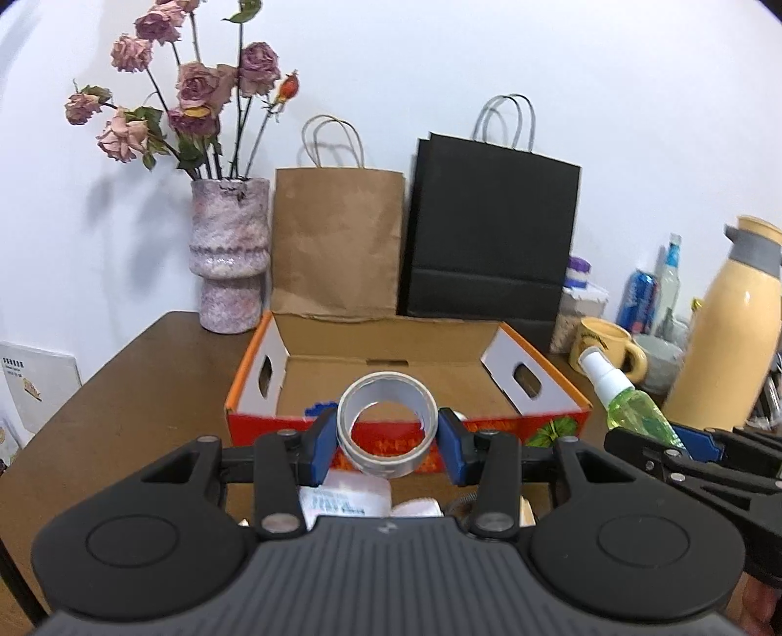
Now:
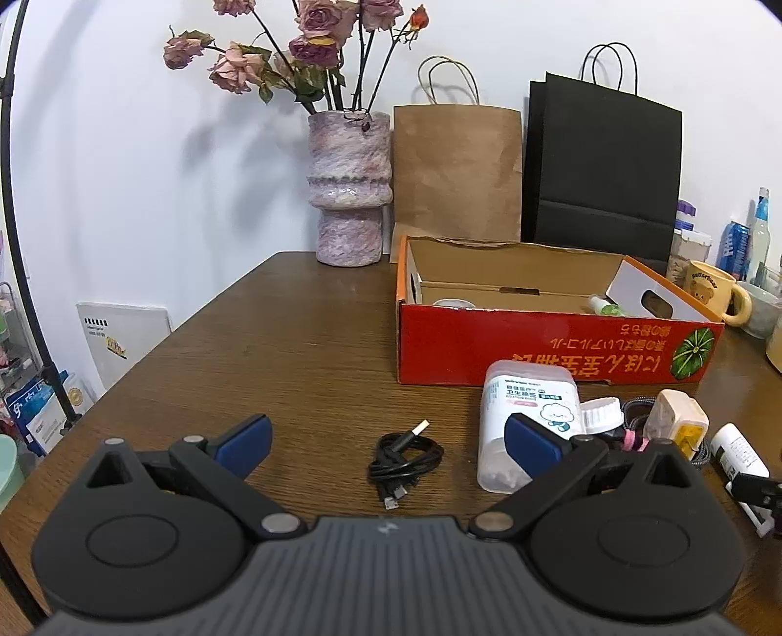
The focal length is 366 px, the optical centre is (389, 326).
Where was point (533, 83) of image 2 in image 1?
[421, 141]
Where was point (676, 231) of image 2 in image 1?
[565, 290]
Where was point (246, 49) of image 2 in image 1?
[132, 115]
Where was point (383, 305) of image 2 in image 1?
hidden
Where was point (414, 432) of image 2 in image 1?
hidden
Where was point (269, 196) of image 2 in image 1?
[161, 255]
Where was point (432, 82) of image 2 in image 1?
[317, 141]
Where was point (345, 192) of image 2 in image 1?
[220, 263]
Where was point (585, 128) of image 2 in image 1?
[466, 191]
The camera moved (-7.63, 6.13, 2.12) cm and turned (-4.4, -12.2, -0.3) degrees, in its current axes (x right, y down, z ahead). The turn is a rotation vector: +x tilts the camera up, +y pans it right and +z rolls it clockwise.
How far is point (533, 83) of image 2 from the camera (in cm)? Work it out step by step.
Same point in image 1: (421, 141)
Lens distortion: too large to triangulate
Estimated depth ≈ 47.7 cm
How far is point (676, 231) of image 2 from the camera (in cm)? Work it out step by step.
Same point in image 1: (565, 290)
Lens distortion: too large to triangulate
Estimated depth ≈ 46.6 cm
